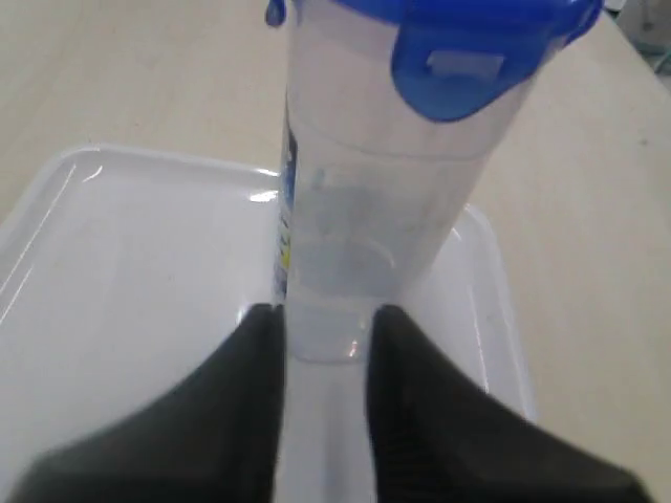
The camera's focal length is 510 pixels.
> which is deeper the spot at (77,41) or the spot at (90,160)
the spot at (77,41)
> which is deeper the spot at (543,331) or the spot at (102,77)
the spot at (102,77)
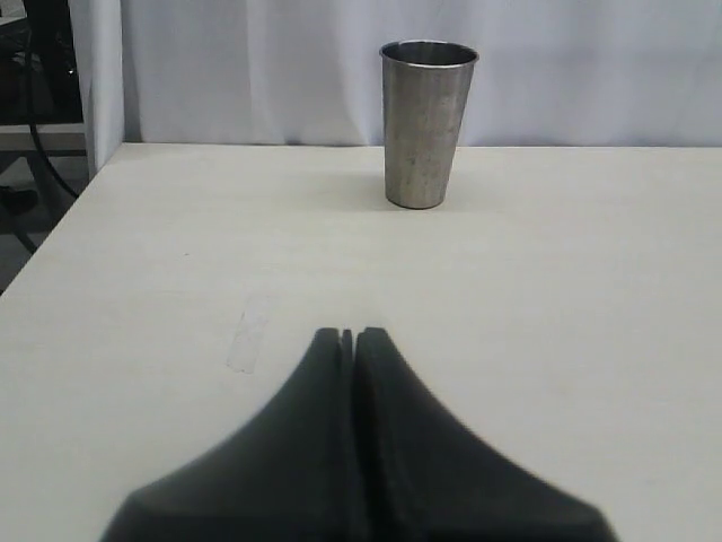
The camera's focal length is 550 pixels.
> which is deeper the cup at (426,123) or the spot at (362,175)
the spot at (362,175)
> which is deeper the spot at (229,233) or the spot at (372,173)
the spot at (372,173)
